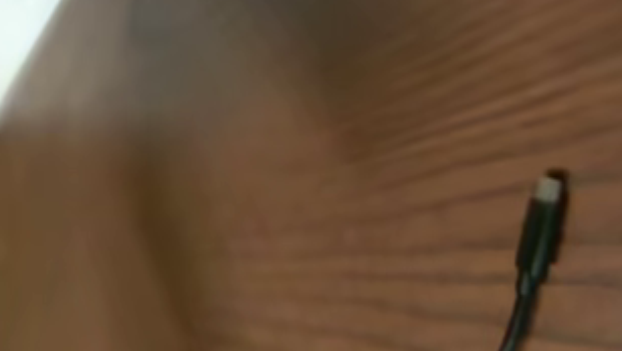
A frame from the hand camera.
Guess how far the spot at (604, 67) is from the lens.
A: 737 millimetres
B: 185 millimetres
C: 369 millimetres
B
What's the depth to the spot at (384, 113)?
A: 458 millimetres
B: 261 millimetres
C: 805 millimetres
B
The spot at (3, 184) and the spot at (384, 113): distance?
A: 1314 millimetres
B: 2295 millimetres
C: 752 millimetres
C
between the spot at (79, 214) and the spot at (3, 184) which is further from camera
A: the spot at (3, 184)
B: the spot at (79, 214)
A
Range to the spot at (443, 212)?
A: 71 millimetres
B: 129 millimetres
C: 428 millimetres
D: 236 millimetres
D
